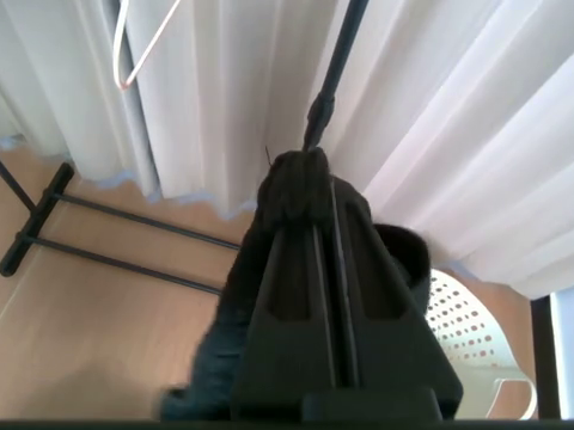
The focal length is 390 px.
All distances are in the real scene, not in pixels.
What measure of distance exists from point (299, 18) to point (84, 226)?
979mm

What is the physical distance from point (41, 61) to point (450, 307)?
3.953 ft

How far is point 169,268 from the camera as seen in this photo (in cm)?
125.4

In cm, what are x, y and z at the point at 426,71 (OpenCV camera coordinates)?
(25.0, -25.8, 68.9)

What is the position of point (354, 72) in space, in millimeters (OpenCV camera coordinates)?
(137, -287, 779)

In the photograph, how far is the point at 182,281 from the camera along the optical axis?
123.2 cm

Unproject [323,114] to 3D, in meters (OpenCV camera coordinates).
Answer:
(0.053, -0.143, 0.551)

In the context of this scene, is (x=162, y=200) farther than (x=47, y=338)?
Yes

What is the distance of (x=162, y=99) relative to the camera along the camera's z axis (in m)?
0.910

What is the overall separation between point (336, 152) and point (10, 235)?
1.043m

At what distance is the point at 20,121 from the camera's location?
117.1cm

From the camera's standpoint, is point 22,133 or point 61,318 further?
point 22,133

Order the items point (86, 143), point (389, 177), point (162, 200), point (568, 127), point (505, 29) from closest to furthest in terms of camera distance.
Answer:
point (505, 29) < point (568, 127) < point (389, 177) < point (86, 143) < point (162, 200)

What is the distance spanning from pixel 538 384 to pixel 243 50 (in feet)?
4.421

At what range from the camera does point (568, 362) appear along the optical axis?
1.161m

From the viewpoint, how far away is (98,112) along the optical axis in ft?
3.523

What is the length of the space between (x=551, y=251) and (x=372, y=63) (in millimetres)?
797

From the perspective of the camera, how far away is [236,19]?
0.693 meters

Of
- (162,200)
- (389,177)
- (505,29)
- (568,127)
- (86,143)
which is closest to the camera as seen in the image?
(505,29)

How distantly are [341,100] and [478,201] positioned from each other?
453 millimetres

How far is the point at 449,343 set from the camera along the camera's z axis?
3.755 ft

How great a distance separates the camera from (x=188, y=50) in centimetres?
81.7

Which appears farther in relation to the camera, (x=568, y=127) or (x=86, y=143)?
(x=86, y=143)
